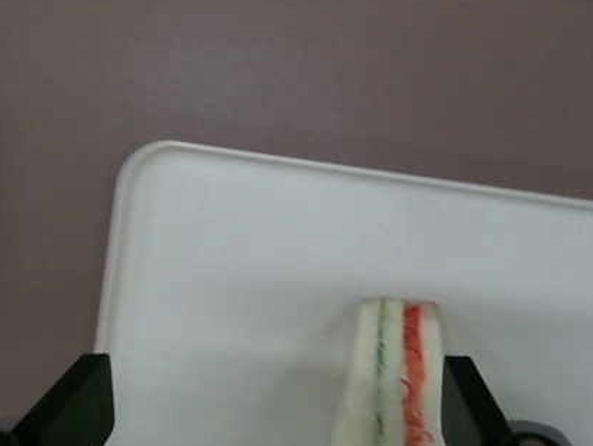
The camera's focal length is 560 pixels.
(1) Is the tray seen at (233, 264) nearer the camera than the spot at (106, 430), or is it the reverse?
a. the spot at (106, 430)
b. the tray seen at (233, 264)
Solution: a
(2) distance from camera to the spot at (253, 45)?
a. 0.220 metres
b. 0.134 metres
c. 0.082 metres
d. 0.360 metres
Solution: d
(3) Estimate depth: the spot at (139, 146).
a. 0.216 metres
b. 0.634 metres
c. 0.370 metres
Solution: c
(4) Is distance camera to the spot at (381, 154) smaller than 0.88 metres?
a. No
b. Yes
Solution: b
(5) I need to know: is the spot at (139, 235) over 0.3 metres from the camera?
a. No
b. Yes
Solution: b
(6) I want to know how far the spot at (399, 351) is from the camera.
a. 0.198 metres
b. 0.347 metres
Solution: b
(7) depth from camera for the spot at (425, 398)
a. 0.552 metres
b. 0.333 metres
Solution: b
